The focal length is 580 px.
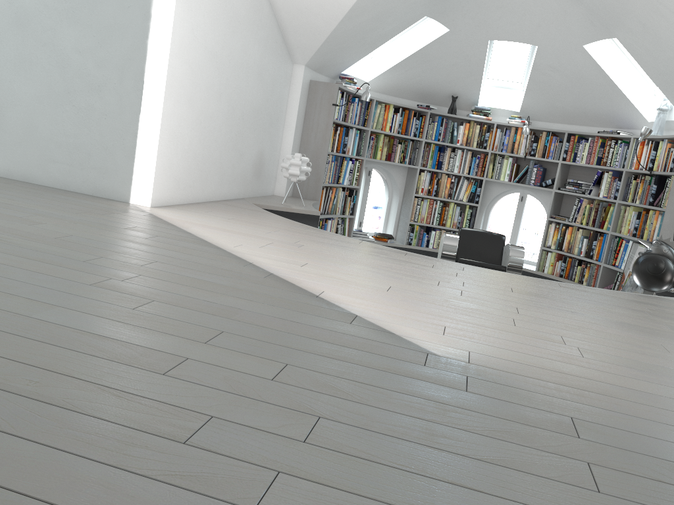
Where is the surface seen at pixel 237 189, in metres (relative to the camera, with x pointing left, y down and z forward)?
(0.96, -0.44, 5.61)

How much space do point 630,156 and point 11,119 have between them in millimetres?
6372

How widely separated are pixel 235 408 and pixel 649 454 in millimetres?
1026

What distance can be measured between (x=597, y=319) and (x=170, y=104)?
308 centimetres

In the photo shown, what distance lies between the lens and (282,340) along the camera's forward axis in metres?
1.82

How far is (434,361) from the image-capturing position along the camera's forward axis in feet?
6.13

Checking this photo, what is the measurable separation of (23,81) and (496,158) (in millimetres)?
5900

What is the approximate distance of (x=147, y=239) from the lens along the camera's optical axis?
3030mm

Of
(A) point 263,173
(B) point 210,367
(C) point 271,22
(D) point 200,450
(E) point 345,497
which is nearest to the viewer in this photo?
(E) point 345,497

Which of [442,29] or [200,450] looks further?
[442,29]

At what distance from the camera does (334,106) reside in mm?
6675

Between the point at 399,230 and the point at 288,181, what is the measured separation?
2.31 meters

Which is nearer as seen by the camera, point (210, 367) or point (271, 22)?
point (210, 367)

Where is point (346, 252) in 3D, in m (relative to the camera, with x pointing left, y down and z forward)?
(-0.06, 0.11, 3.66)

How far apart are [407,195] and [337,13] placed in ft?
11.0

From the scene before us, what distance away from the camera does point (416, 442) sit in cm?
131

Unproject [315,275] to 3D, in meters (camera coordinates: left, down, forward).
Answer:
(0.10, 0.20, 2.85)

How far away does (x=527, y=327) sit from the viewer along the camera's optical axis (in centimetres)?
253

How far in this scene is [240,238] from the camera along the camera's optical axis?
3511mm

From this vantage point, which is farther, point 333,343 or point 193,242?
point 193,242

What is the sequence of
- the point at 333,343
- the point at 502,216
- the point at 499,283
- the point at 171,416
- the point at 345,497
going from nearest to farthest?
the point at 345,497 < the point at 171,416 < the point at 333,343 < the point at 499,283 < the point at 502,216

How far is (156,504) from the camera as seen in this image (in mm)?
945

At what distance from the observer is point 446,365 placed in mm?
1857
